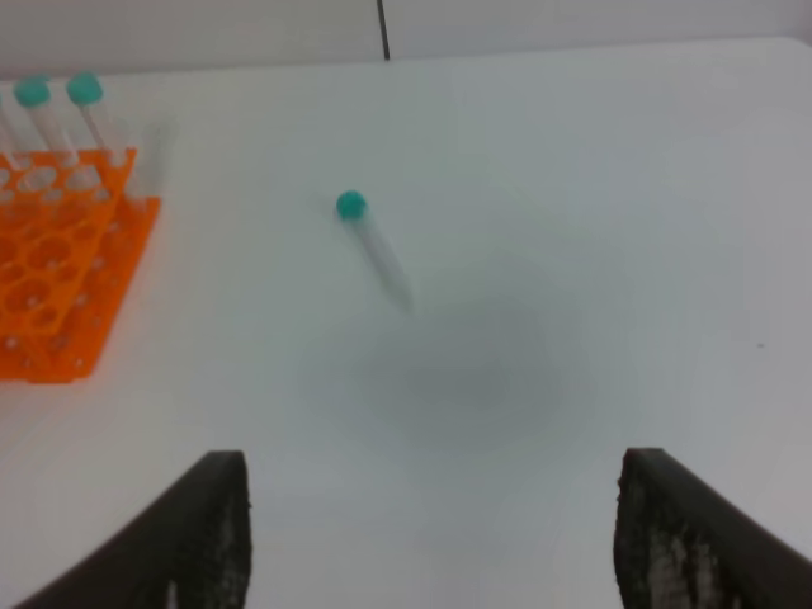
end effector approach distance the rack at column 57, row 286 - 0.347 m
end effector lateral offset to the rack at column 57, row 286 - left: 0.204 m
